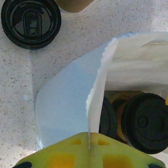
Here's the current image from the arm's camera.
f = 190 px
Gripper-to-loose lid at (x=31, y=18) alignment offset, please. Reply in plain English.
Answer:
Relative to where the gripper currently aims, the loose lid at (x=31, y=18) lies 9.6 cm to the left and 1.8 cm up.
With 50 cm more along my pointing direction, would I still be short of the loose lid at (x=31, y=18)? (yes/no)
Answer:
No
